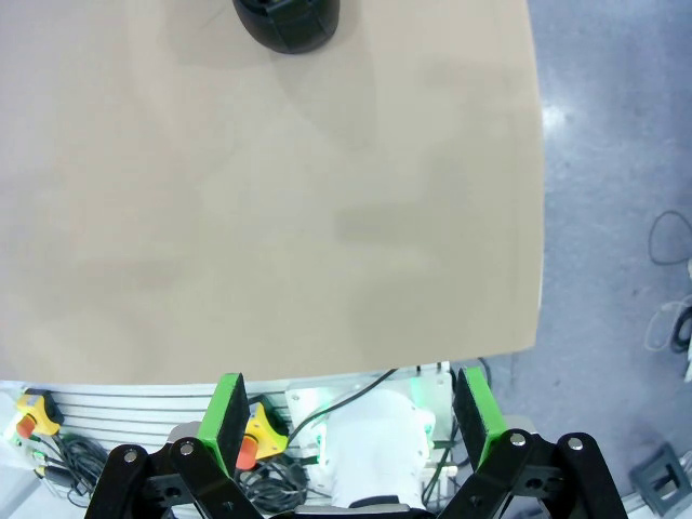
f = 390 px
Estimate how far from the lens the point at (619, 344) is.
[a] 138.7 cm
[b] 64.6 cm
a
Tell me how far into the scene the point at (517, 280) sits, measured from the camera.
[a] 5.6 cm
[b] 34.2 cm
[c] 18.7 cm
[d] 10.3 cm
b
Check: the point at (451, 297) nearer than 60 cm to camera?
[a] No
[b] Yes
b
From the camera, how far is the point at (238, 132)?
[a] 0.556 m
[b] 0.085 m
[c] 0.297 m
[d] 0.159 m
c
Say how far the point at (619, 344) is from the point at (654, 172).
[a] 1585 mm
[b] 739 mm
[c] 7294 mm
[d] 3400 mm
b
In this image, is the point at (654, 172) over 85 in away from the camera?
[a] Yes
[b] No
b
